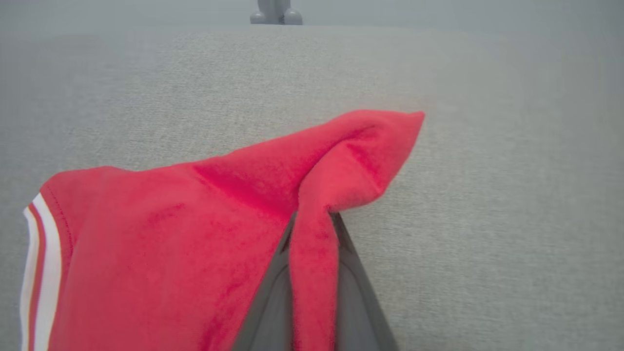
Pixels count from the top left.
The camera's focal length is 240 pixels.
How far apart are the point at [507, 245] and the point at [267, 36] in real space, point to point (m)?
0.304 m

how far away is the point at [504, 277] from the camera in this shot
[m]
0.140 m

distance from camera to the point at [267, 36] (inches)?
11.2 in

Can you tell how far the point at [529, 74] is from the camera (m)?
0.232 m

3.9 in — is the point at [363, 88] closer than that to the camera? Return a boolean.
false

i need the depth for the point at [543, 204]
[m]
0.162 m

